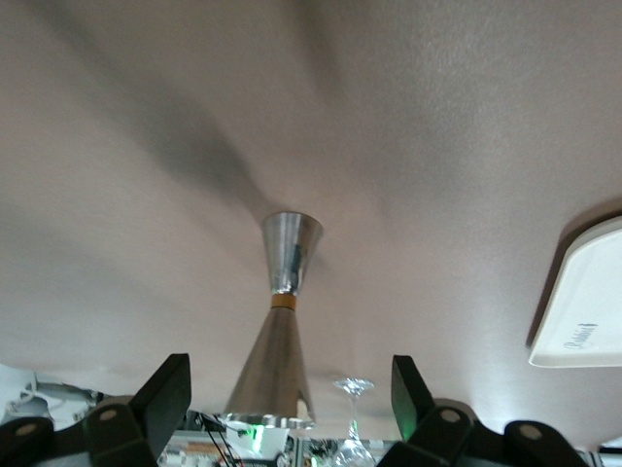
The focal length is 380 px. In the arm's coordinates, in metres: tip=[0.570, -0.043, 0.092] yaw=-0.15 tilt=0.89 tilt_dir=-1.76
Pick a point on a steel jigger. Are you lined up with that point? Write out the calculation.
Steel jigger: at (279, 332)
Going straight down, the gripper lands at: (303, 202)
Gap right in the picture: about -0.009 m
Gap up in the picture: about -0.021 m
Picture right, in the arm's axes = (cos(yaw), sin(yaw)) = (cos(-0.15), sin(-0.15)) = (0.989, -0.149)
Picture up, in the arm's axes = (-sin(yaw), cos(yaw)) = (0.149, 0.989)
Move = gap right * picture right + gap up * picture up = -0.009 * (0.989, -0.149) + (-0.021) * (0.149, 0.989) = (-0.012, -0.019) m
Target = tip + move = (0.570, -0.043) + (-0.012, -0.019) = (0.558, -0.062) m
Length of the move = sqrt((-0.012)^2 + (-0.019)^2) = 0.022 m
Lined up (within 0.02 m)? 0.022 >= 0.02, so no
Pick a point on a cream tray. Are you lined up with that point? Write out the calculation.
Cream tray: at (583, 303)
Going straight down, the gripper lands at: (303, 202)
Gap right in the picture: about 0.228 m
Gap up in the picture: about -0.118 m
Picture right, in the arm's axes = (cos(yaw), sin(yaw)) = (cos(-0.15), sin(-0.15)) = (0.989, -0.149)
Picture up, in the arm's axes = (-sin(yaw), cos(yaw)) = (0.149, 0.989)
Move = gap right * picture right + gap up * picture up = 0.228 * (0.989, -0.149) + (-0.118) * (0.149, 0.989) = (0.208, -0.151) m
Target = tip + move = (0.570, -0.043) + (0.208, -0.151) = (0.778, -0.194) m
Length of the move = sqrt(0.208^2 + (-0.151)^2) = 0.257 m
Lined up (within 0.02 m)? 0.257 >= 0.02, so no
